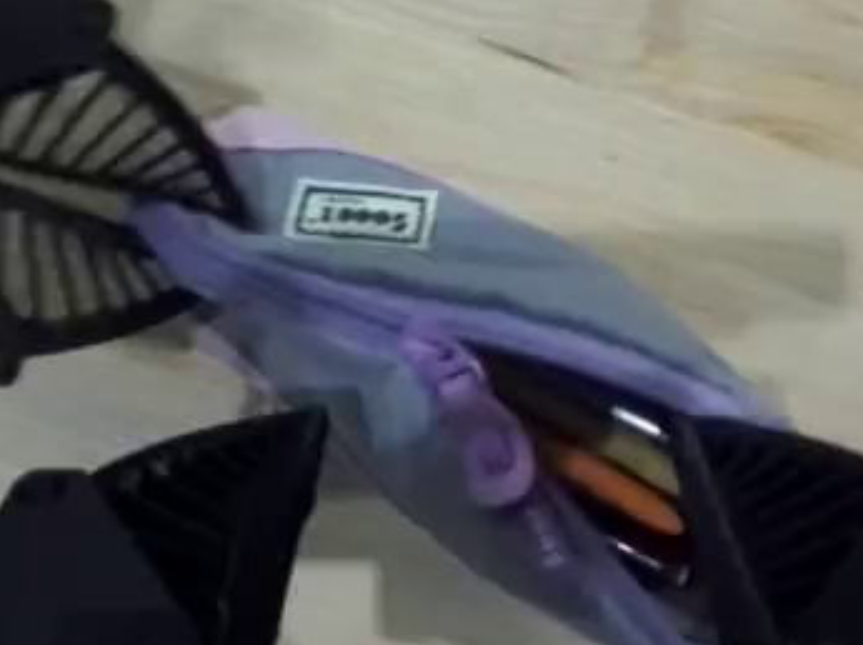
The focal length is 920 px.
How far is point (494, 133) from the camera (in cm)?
30.6
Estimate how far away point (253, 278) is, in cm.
21.4
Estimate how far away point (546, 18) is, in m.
0.305
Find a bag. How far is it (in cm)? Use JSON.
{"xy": [418, 313], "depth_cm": 21.1}
